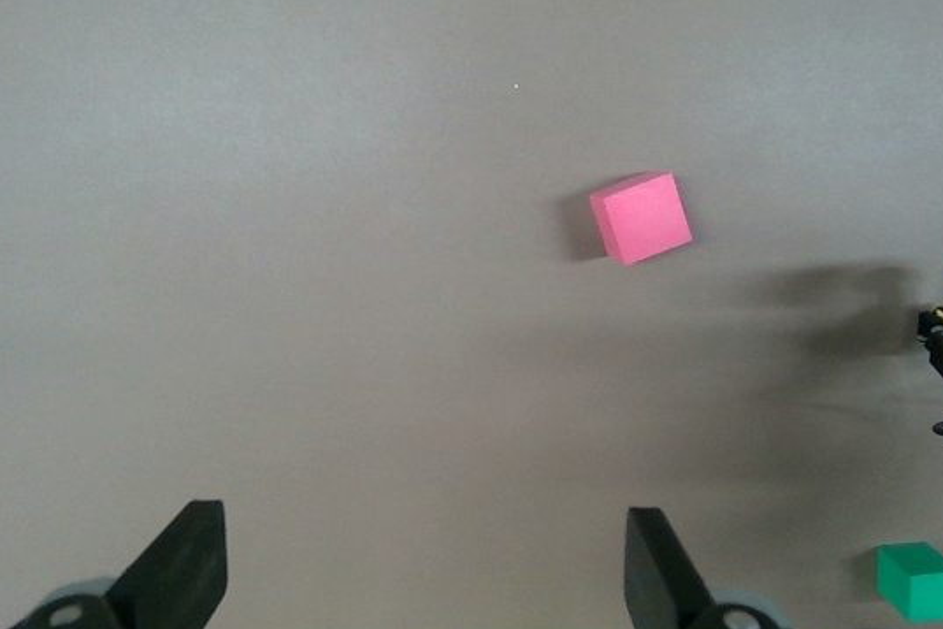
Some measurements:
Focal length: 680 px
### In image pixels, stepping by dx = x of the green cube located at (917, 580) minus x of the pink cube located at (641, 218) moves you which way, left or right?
Right.

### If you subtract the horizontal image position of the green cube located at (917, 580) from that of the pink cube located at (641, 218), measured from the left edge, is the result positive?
No.

